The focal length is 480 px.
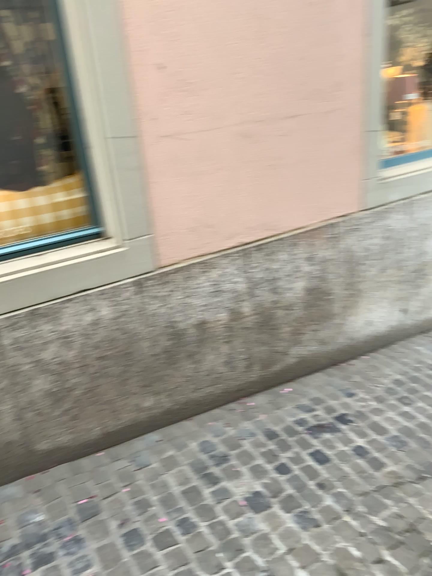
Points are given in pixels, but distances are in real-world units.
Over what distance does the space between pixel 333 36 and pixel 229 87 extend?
64 centimetres

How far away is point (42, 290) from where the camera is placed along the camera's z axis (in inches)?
77.9

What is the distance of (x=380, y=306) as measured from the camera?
121 inches

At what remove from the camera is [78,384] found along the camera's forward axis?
2.17 metres

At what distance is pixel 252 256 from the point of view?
2.47 metres

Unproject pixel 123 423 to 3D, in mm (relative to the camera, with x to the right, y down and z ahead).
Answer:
(-445, 689, 2344)

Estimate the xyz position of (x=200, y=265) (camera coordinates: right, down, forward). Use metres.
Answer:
(-0.07, -0.08, 2.33)

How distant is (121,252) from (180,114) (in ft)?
2.12

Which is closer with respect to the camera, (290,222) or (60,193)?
(60,193)

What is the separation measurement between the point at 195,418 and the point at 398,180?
1.81 meters

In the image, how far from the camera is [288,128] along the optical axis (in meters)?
2.37

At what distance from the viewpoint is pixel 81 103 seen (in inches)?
83.3

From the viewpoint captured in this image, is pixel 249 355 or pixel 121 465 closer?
pixel 121 465

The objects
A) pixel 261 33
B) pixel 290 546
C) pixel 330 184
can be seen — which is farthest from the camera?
pixel 330 184

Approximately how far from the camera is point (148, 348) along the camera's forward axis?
90.6 inches

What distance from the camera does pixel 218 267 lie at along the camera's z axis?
7.82ft

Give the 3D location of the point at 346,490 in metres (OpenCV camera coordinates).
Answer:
(0.57, 0.90, 2.07)

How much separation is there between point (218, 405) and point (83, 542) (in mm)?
997

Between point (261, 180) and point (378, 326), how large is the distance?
1.37 m

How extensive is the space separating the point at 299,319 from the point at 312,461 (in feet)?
2.64

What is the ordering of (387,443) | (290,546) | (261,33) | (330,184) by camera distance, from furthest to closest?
1. (330,184)
2. (387,443)
3. (261,33)
4. (290,546)

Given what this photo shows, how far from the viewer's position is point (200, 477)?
7.01 feet

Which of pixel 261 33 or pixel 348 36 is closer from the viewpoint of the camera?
pixel 261 33
